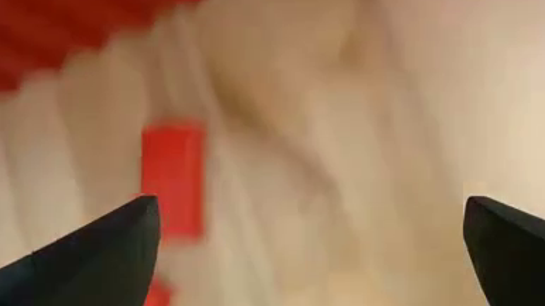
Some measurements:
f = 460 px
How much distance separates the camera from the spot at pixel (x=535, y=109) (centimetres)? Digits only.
21
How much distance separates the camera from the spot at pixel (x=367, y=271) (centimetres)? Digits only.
22
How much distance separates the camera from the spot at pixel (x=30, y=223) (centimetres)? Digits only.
27
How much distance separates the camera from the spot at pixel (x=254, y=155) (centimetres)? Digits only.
24
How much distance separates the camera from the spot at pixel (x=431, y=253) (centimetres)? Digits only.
21
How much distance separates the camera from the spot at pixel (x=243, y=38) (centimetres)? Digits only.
25
